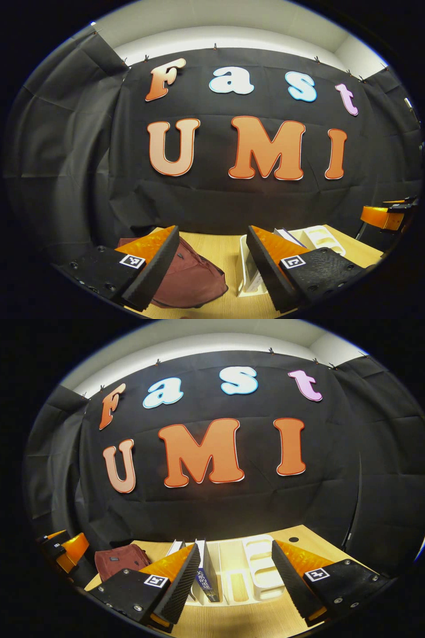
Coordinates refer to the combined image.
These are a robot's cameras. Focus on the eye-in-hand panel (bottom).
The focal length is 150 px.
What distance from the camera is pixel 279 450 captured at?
21.99 inches

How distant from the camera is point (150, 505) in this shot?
26.85 inches

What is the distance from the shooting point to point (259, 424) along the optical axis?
1.765 feet

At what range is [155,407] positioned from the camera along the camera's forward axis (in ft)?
1.855

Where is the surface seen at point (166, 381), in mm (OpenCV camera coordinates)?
(-256, -554, 534)

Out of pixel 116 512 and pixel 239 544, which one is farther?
pixel 116 512

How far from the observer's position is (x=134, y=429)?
0.596 m

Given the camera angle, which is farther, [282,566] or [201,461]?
[201,461]

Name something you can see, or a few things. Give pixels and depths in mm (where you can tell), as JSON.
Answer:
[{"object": "bookshelf", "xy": [256, 567], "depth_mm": 309}, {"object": "schoolbag", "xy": [119, 560]}]

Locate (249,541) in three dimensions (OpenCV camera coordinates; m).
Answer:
(0.118, 0.240, 0.416)

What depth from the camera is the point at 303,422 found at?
0.517 m

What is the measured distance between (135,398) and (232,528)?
96.8 cm

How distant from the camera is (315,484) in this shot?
23.11 inches

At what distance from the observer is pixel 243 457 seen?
1.901 feet

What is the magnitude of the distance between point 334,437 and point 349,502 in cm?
46.9

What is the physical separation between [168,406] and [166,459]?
0.946 feet

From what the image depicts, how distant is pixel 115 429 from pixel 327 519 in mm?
1358

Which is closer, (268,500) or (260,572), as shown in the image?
(260,572)
